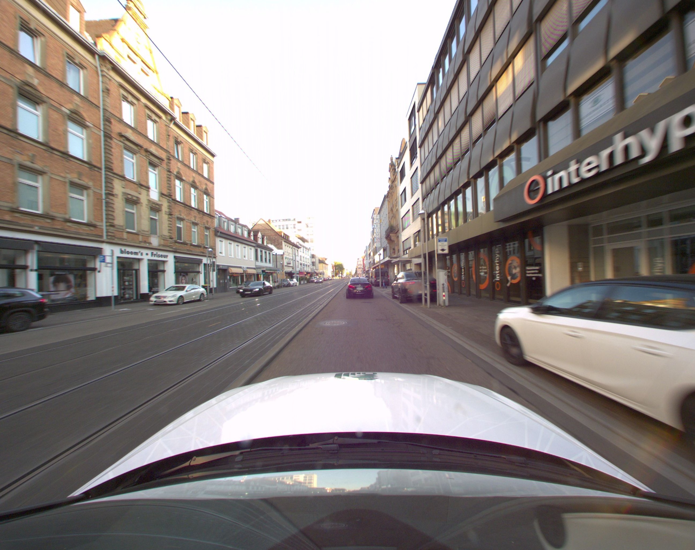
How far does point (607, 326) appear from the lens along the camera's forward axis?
271 cm

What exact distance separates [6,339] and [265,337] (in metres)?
9.18

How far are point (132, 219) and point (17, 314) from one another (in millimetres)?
12248

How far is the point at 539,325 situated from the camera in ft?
12.0

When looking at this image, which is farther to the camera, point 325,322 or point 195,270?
point 195,270

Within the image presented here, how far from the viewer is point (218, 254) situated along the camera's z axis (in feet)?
104

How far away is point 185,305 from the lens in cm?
1830

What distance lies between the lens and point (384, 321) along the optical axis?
890cm

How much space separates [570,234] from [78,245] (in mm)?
24895

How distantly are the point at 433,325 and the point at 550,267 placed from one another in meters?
4.79

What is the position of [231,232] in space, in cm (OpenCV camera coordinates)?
(-1726, -572, 3703)

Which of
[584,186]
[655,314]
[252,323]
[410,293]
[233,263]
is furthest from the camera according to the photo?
[233,263]

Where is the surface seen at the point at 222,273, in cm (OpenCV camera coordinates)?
(-1678, 3, 3369)

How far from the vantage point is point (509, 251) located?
1289 cm

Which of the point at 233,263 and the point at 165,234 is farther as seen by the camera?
the point at 233,263

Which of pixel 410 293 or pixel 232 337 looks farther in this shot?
pixel 410 293

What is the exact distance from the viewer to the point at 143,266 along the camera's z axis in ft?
66.0

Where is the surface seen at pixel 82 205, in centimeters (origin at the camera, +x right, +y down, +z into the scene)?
(-1671, -414, 1611)

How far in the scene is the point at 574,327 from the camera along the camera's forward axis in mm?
3072

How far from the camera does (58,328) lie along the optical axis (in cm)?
1005

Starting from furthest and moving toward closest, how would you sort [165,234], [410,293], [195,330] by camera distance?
1. [165,234]
2. [410,293]
3. [195,330]

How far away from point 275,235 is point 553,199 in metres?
59.7

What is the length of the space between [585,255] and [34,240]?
981 inches
